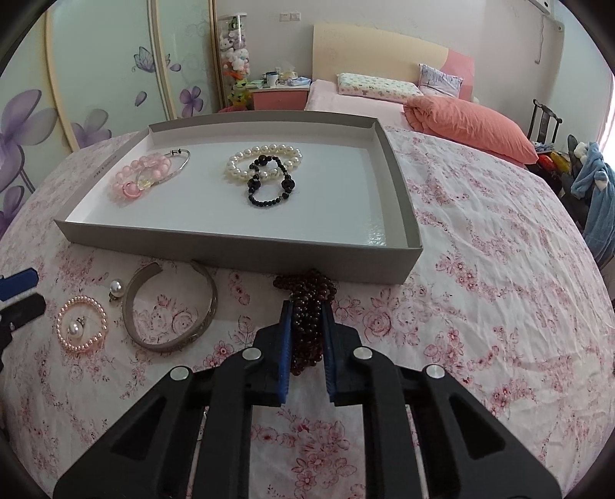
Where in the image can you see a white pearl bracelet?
(265, 163)

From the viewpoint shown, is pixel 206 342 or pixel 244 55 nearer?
pixel 206 342

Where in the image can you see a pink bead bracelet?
(140,175)

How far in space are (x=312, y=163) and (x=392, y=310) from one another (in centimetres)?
16.1

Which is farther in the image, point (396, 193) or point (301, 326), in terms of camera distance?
point (396, 193)

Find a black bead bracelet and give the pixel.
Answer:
[269, 184]

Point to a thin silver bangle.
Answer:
[181, 161]

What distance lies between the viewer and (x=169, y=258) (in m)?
0.146

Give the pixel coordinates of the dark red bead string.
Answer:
[308,292]

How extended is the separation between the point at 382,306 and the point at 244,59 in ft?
7.176

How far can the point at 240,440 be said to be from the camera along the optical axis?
43 mm

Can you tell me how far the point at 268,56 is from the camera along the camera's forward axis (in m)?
1.566

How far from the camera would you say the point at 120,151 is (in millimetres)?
222

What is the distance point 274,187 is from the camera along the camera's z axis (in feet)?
0.654

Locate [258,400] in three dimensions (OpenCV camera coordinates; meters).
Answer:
(-0.015, 0.048, 0.063)

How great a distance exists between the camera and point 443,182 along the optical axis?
21.8 centimetres

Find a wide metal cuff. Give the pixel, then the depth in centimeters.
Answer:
[173,307], 12.8 centimeters

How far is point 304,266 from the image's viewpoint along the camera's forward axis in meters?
0.131

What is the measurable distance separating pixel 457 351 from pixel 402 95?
5.856ft

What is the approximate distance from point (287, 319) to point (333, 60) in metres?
2.156

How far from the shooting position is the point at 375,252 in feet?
0.379

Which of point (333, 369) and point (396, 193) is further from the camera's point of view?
point (396, 193)

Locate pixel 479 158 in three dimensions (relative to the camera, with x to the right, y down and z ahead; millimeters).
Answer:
(269, -142, 280)
